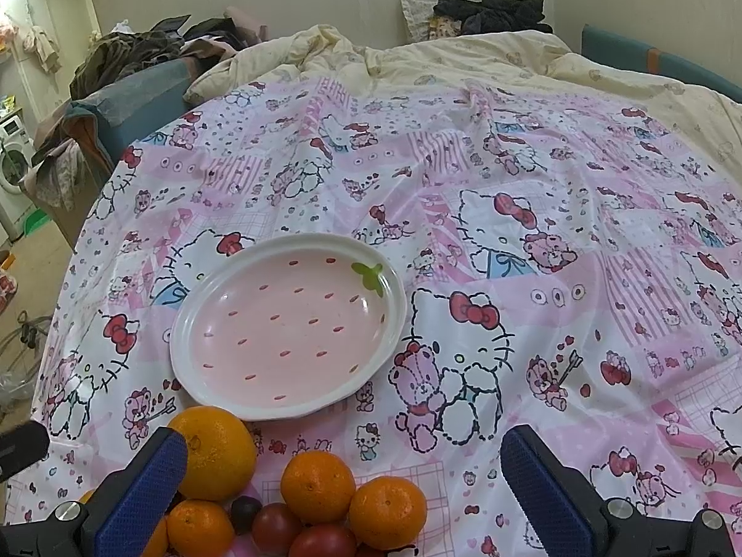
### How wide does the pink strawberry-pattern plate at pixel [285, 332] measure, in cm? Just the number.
19.7

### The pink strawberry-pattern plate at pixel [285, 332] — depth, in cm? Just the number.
32.4

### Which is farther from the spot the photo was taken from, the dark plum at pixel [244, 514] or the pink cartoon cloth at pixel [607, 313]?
pink cartoon cloth

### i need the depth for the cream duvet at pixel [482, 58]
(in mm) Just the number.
966

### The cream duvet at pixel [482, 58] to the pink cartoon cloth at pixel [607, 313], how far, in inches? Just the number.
44.2

